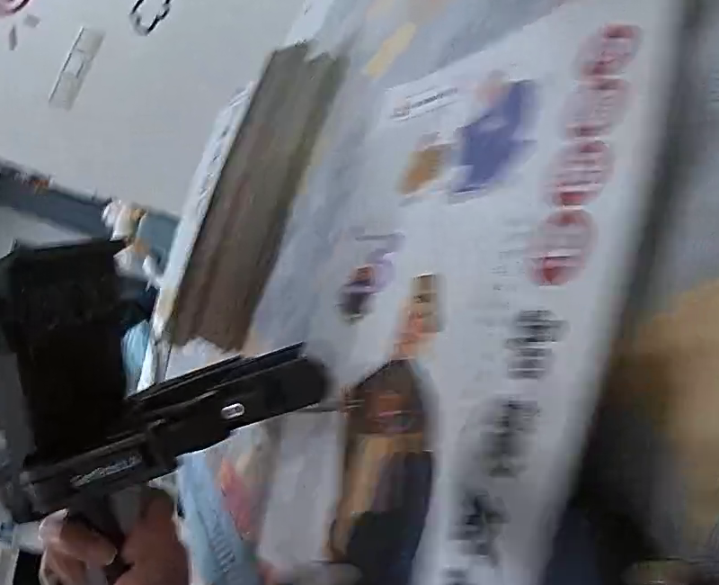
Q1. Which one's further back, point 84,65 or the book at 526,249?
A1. point 84,65

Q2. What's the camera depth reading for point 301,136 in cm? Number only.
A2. 39.8

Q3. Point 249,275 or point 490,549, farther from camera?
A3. point 249,275

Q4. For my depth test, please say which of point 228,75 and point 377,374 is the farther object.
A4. point 228,75

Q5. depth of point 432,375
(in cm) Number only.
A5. 16.6

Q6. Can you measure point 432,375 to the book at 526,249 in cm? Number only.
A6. 4.8

